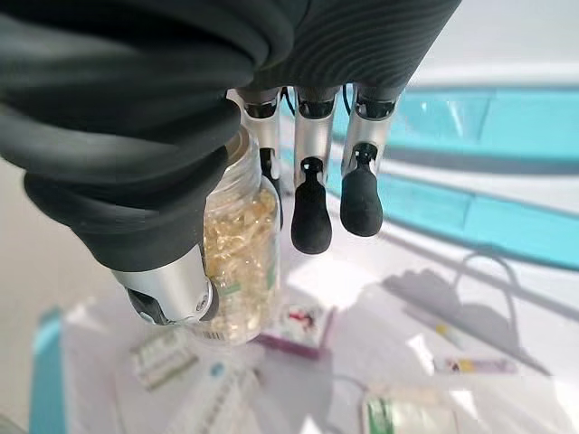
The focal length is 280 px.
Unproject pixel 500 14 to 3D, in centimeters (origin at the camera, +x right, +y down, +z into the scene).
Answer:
(14.2, -13.8, 18.1)

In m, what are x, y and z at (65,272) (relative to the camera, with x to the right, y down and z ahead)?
(-0.475, 0.109, 0.588)

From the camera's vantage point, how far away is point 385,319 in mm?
370

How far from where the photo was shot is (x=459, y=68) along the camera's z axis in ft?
0.703

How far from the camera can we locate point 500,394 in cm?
28.2

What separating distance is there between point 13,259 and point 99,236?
0.678 meters

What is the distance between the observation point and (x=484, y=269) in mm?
267

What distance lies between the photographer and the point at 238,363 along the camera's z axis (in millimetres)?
316

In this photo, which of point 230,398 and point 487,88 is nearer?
point 487,88

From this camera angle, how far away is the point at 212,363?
32.1 centimetres

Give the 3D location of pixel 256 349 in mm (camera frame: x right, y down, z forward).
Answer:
(-39, 162, 350)

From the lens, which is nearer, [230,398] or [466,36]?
[466,36]

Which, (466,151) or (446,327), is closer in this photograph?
(466,151)

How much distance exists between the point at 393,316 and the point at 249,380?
20.0 cm

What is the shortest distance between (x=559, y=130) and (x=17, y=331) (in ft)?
2.938

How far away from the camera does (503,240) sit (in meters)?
0.240

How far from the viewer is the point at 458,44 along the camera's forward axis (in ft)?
0.683

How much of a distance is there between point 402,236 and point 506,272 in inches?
4.08

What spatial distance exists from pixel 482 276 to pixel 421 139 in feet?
0.480

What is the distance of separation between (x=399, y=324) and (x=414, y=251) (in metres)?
0.105

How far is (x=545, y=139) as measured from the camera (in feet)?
0.619
